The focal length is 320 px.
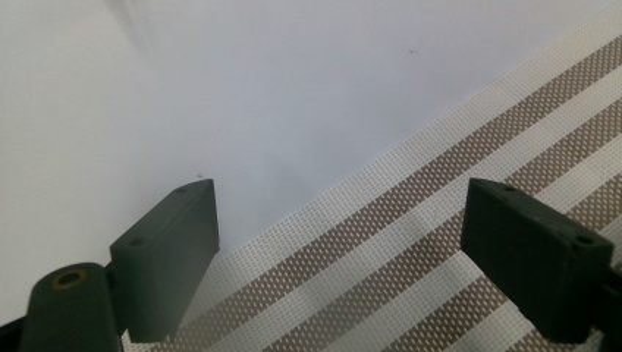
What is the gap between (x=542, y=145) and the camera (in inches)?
5.28

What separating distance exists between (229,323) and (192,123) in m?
0.090

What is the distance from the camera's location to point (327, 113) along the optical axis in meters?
0.147

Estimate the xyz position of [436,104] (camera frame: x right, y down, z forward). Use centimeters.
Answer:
(5.7, -3.2, 14.5)

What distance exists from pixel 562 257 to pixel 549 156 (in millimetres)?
89

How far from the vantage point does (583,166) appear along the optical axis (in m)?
0.130

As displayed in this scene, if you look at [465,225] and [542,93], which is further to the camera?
[542,93]

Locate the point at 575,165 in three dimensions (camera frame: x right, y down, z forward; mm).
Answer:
(109, -4, 130)

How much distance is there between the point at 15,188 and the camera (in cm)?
14.6

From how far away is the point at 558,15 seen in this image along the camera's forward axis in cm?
15.7

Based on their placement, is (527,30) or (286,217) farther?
(527,30)

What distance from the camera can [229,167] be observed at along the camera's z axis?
141mm

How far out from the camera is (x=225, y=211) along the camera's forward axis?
0.135 m

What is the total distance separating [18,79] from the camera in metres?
0.169

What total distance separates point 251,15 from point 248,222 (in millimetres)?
114

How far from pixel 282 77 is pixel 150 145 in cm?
7.1

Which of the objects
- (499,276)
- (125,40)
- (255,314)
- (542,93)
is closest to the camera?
(499,276)

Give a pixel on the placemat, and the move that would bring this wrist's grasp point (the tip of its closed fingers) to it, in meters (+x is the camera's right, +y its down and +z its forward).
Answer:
(440, 220), offset (0.043, 0.011, 0.014)
